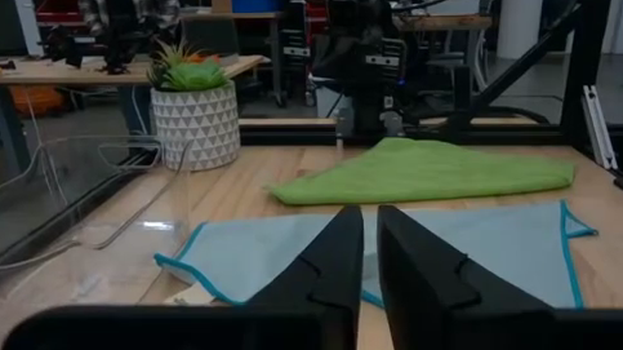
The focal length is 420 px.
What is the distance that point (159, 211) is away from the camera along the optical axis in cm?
55.2

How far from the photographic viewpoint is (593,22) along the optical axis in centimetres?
63.7

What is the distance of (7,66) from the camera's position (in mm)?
3005

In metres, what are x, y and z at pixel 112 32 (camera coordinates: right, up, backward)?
(-1.088, 0.780, -2.321)

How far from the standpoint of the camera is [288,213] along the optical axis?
53.7 cm

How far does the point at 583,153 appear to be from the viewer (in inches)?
26.99

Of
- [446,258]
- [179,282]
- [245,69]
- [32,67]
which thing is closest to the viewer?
[446,258]

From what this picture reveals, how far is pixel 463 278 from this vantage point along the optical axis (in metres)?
0.067

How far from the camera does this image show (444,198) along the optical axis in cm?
55.1

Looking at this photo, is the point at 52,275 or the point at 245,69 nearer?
the point at 52,275

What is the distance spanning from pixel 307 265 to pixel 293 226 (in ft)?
1.400

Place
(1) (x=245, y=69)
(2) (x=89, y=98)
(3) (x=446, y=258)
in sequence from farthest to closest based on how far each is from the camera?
(2) (x=89, y=98)
(1) (x=245, y=69)
(3) (x=446, y=258)

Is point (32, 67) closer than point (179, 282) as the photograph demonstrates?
No

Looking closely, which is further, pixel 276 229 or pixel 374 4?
pixel 374 4

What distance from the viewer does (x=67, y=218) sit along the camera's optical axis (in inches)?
20.72

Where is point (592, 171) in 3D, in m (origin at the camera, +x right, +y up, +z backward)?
(0.434, 0.006, -0.614)

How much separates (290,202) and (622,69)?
5.824 m

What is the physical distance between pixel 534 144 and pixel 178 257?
63.5 centimetres

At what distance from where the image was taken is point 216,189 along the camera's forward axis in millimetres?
617

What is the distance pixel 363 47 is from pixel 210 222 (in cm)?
30.0

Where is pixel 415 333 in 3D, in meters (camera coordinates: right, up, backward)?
(0.019, -0.028, -0.075)

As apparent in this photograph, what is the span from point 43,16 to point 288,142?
516.6 cm

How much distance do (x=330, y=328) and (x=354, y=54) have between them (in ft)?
1.802
